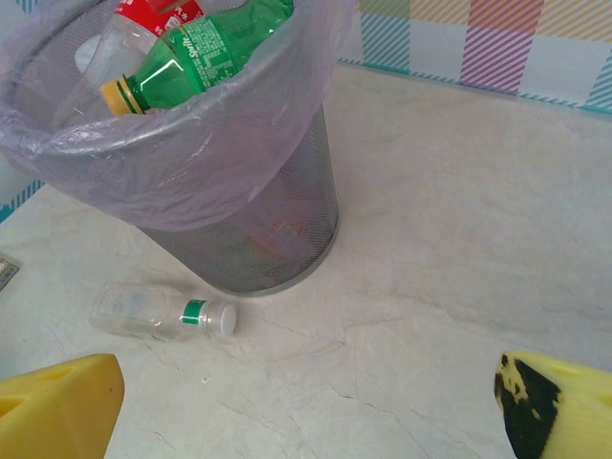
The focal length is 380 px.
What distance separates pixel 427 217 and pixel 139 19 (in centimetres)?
36.7

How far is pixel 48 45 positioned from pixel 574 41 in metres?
0.59

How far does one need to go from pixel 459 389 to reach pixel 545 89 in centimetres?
44.2

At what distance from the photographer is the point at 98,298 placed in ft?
1.65

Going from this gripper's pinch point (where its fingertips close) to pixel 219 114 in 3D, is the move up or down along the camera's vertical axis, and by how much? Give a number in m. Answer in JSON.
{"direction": "up", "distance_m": 0.108}

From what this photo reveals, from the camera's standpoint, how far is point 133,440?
400 millimetres

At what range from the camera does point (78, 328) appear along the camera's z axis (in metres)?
0.49

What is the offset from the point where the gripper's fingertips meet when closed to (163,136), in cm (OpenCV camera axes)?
(-8.7, -9.3, 13.8)

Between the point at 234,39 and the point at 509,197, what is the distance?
365 millimetres

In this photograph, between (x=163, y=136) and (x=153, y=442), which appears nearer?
(x=163, y=136)

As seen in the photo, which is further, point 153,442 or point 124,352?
point 124,352

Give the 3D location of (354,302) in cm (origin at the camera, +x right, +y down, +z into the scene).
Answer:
(6.0, 8.2, 42.8)

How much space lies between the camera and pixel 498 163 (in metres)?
0.48

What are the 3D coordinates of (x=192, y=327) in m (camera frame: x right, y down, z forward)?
(-0.120, 0.107, 0.414)

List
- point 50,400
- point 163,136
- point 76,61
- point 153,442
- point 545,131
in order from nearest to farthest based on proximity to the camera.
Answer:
point 50,400 → point 163,136 → point 76,61 → point 153,442 → point 545,131

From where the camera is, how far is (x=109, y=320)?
46.5 cm

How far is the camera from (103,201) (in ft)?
0.85

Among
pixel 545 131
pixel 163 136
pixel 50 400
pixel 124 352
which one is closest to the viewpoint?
pixel 50 400

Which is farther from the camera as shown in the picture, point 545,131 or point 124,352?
point 545,131

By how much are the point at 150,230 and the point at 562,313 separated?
404mm

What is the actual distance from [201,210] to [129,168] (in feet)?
0.20

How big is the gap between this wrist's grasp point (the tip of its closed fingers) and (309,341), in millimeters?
334

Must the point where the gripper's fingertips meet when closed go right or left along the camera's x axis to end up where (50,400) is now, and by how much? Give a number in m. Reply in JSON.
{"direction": "left", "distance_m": 0.048}

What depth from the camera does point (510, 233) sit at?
0.43 metres

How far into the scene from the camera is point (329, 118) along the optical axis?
1.985 ft

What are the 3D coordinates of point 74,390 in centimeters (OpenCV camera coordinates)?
(-4.6, 3.2, 7.5)

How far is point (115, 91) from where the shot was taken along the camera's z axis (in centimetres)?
28.1
